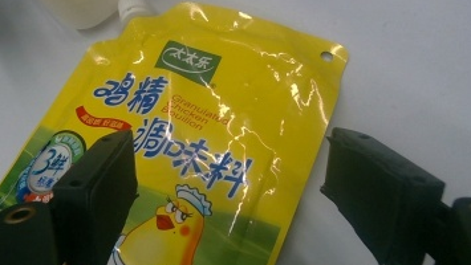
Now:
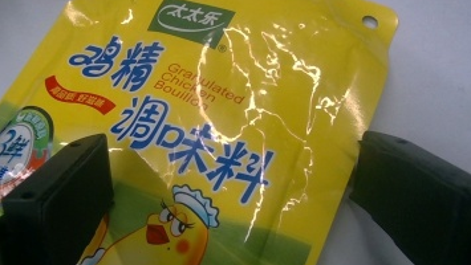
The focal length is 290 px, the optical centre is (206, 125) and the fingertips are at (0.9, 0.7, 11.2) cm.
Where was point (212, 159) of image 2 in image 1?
[206, 165]
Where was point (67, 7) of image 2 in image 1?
[89, 49]
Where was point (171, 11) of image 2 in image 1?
[173, 53]
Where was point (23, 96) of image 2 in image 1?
[57, 122]
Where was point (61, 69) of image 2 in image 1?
[88, 100]
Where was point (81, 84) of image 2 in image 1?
[104, 111]
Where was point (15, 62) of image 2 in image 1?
[46, 95]
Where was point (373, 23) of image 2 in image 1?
[329, 57]
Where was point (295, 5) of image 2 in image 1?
[267, 48]
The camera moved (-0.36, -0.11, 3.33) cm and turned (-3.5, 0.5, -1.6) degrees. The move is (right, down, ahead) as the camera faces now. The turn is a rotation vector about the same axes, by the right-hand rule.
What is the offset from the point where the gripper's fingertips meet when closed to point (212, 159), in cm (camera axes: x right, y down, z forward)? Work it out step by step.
In image 1: (206, 165)
Lens distortion: small
Corrected for the turn = (206, 165) rotated by (3.5, -0.5, 1.6) degrees = (203, 147)
Disparity in y = 147 - 159 = -12 px
Pixels from centre = 147 - 125 = 22 px
Depth = (focal length * move down - pixels from centre * move ahead) / disparity = (290 * (-0.11) - 22 * 3.33) / (-12) = (-31.9 - 73.26) / (-12) = -105.16 / (-12) = 8.8 cm
Right of the camera = (x - centre x) * depth / focal length = (212 - 206) * 8.8 / 290 = 0.2 cm
Down from the camera = (y - centre y) * depth / focal length = (159 - 125) * 8.8 / 290 = 1.0 cm
From the fingertips = (right, down, depth) - fingertips = (0.2, 1.0, 8.8) - (0.9, 0.7, 11.2) = (-0.7, 0.3, -2.4) cm
Would the fingertips close on that exact spot? yes
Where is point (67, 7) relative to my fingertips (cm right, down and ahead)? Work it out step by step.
In image 1: (89, 49)
Lens distortion: small
Corrected for the turn = (89, 49) rotated by (3.5, -0.5, 1.6) degrees = (86, 26)
Disparity in x = 86 - 67 = 19 px
Pixels from centre = 86 - 206 = -120 px
Depth = (focal length * move right - pixels from centre * move ahead) / disparity = (290 * (-0.36) - (-120) * 3.33) / 19 = (-104.4 - (-399.6)) / 19 = 295.2 / 19 = 15.5 cm
Right of the camera: about -7.6 cm
Down from the camera: about -6.5 cm
From the fingertips = (right, down, depth) - fingertips = (-7.6, -6.5, 15.5) - (0.9, 0.7, 11.2) = (-8.5, -7.2, 4.3) cm
Would the fingertips close on that exact spot? no
